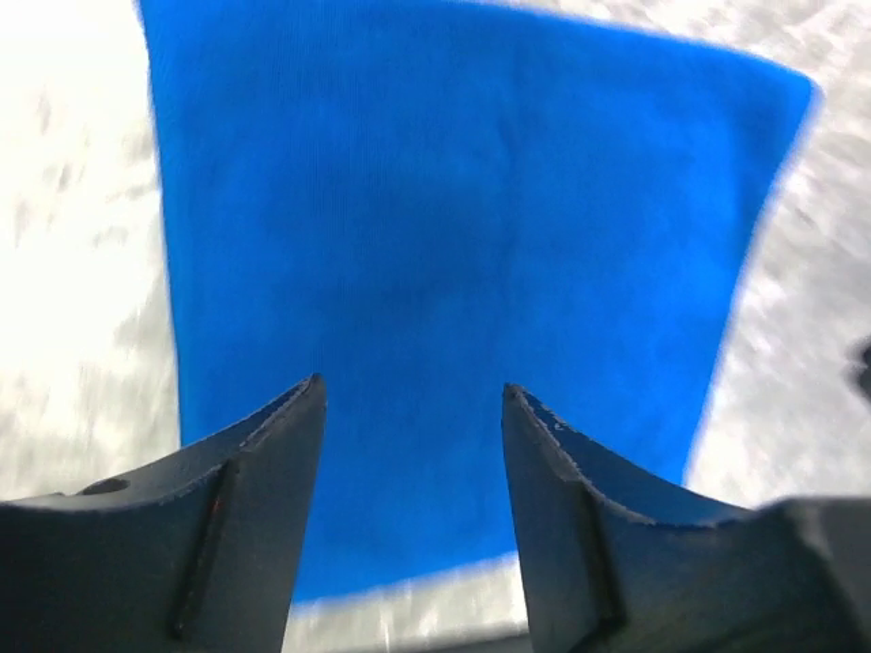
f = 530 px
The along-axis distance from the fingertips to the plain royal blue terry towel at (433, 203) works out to 10.9cm.
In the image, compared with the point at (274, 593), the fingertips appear higher.
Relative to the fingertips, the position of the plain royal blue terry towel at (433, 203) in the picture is higher.
